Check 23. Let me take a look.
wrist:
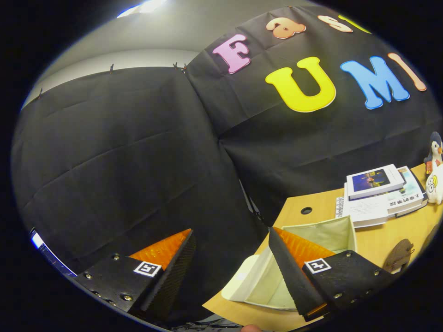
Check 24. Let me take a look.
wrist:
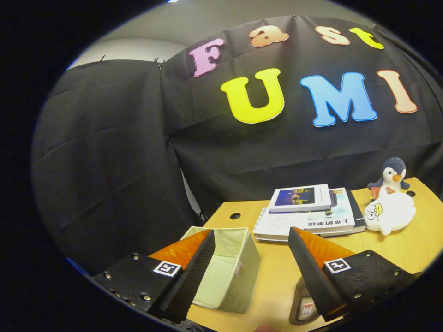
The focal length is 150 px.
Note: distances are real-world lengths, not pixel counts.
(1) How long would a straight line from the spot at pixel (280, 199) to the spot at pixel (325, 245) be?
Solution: Approx. 47.1 cm
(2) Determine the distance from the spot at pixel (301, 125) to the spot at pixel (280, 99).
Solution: Approx. 18.0 cm
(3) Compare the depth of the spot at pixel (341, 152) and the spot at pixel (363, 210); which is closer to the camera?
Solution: The spot at pixel (363, 210)
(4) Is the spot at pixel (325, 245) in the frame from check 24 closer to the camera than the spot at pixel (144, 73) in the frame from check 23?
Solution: Yes
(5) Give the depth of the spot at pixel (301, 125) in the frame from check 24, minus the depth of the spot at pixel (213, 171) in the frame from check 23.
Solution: -25.5 cm
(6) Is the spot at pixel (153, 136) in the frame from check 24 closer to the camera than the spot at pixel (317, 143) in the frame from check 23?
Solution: No
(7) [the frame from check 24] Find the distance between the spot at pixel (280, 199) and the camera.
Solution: Approx. 52.6 cm
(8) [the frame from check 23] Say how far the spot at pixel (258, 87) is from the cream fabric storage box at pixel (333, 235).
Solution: Approx. 83.6 cm
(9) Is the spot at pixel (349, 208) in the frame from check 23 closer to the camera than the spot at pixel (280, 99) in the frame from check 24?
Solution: Yes
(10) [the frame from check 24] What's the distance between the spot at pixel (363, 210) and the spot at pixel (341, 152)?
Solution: Approx. 34.6 cm
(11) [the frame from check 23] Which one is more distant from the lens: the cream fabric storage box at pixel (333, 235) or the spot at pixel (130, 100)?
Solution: The spot at pixel (130, 100)
